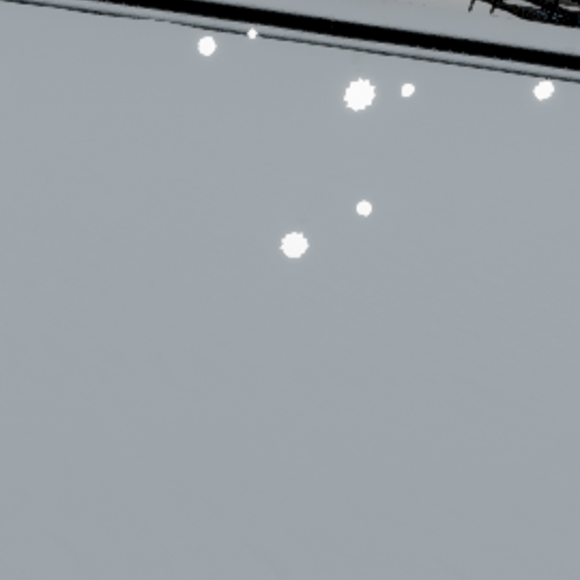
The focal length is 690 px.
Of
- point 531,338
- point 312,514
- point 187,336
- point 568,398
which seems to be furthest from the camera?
point 531,338

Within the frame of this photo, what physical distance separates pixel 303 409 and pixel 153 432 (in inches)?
26.9

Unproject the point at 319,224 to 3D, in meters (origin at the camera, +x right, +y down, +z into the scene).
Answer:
(0.14, -0.38, 4.70)

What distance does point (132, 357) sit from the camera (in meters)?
2.91

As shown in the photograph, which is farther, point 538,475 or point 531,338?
point 531,338

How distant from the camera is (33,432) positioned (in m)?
2.33

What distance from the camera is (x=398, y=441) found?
2.89 meters

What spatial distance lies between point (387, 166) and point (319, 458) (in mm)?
3825

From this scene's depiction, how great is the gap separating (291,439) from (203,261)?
148cm

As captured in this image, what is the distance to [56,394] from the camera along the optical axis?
8.44 ft

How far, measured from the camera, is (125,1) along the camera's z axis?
9660mm

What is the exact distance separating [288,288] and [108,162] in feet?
5.97

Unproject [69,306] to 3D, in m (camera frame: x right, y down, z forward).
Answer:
(-1.03, 0.07, 3.13)

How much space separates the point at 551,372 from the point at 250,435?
1.74m

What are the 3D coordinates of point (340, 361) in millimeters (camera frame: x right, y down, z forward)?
(216, 351, 3311)

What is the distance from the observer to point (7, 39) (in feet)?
23.8

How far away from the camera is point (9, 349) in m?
2.74

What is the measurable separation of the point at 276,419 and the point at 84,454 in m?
0.82

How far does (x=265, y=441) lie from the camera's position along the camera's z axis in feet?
8.69

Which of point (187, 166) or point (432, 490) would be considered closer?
point (432, 490)

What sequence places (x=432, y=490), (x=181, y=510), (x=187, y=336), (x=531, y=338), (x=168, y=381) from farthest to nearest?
(x=531, y=338) → (x=187, y=336) → (x=168, y=381) → (x=432, y=490) → (x=181, y=510)

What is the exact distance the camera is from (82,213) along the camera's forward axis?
4.05 m

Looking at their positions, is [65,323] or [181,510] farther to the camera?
[65,323]
